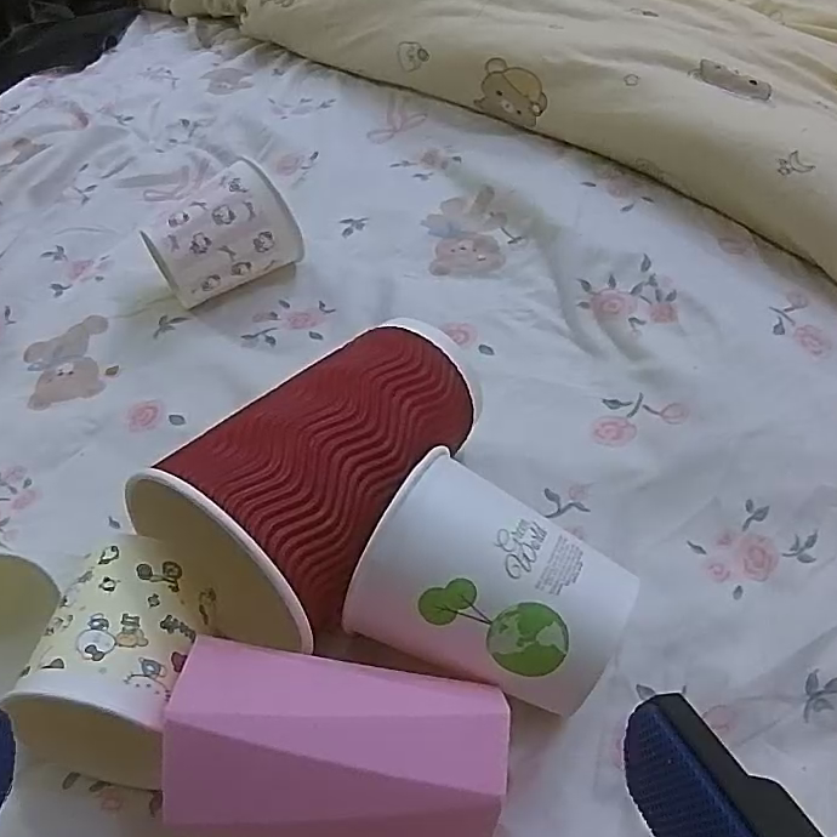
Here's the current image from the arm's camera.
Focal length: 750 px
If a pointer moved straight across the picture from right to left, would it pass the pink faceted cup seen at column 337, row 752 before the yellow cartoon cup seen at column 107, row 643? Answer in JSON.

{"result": "yes"}

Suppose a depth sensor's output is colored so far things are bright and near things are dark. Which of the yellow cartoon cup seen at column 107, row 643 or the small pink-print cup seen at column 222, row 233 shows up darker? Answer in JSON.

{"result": "the yellow cartoon cup"}

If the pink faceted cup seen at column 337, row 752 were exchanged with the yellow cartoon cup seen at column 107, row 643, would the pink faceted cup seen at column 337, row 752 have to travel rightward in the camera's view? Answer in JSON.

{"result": "no"}

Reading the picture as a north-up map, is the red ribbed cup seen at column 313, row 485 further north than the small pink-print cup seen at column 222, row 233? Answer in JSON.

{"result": "no"}

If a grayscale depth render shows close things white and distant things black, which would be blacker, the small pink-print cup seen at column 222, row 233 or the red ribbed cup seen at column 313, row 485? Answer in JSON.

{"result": "the small pink-print cup"}

